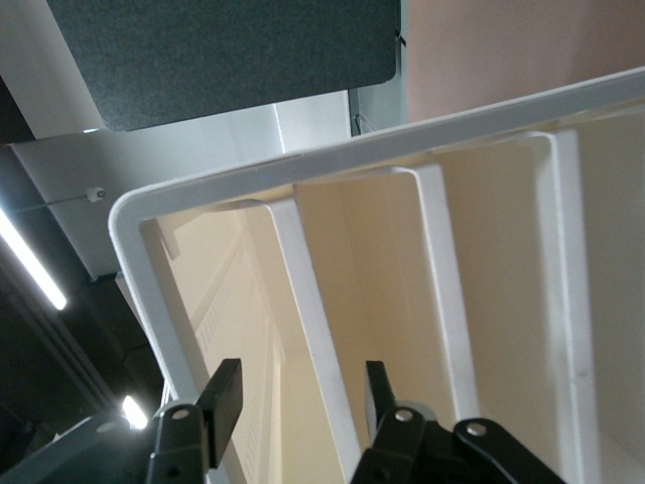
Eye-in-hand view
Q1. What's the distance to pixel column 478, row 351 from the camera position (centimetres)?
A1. ~24.9 centimetres.

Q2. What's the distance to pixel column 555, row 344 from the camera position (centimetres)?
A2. ~22.2 centimetres.

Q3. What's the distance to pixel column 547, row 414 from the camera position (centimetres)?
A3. ~24.4 centimetres.

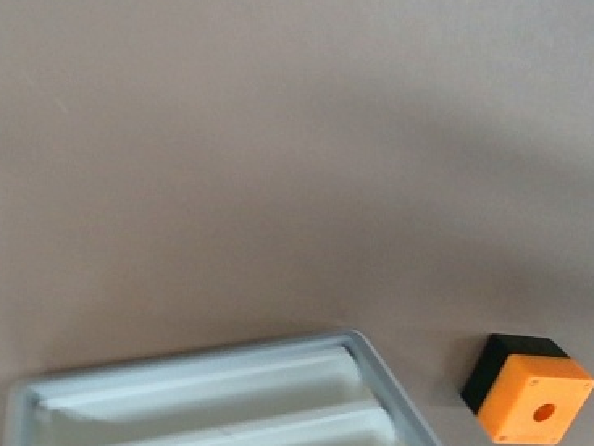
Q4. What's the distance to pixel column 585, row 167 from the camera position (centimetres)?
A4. ~52.9 centimetres.

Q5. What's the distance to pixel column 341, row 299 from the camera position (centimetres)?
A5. ~52.1 centimetres.

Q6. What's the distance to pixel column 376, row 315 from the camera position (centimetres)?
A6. ~54.0 centimetres.

